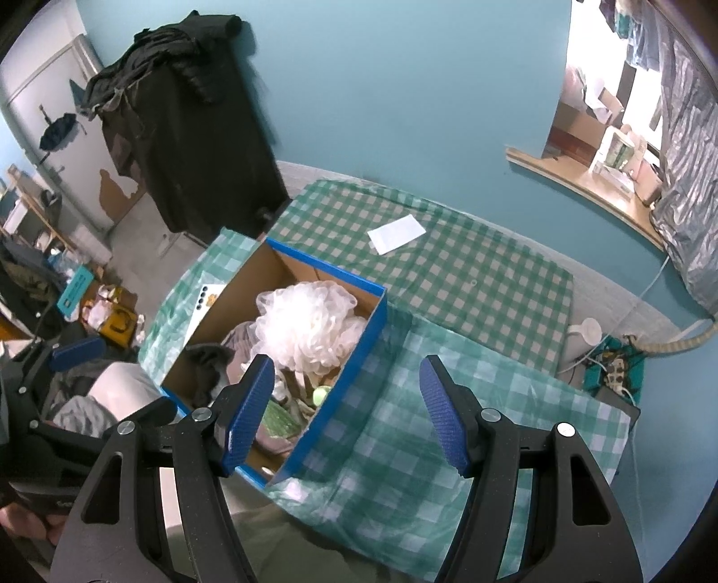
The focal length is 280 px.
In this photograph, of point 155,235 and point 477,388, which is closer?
point 477,388

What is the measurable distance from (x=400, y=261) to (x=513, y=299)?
0.404m

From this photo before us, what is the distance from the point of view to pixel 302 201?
3.653 feet

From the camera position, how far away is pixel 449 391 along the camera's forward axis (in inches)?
3.66

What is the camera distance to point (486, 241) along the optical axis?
89.0cm

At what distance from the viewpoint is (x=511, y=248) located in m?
0.859

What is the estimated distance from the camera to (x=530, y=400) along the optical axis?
353mm

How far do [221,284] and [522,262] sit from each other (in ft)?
3.057

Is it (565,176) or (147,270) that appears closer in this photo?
(565,176)

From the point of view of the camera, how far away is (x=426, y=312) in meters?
0.803

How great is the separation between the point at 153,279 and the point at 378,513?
188.8cm

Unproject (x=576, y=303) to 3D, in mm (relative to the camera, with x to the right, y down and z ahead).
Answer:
(945, 56, 851)

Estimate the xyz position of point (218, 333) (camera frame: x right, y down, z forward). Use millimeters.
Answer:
(-214, 72, 420)

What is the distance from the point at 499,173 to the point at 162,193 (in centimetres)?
123.5

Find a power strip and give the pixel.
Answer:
(615, 363)

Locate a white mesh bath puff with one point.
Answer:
(310, 323)

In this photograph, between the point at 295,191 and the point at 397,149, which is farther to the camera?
the point at 295,191

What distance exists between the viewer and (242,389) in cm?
9.2

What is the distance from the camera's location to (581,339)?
2.561 ft

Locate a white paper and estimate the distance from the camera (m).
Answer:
[396, 233], 0.971 m
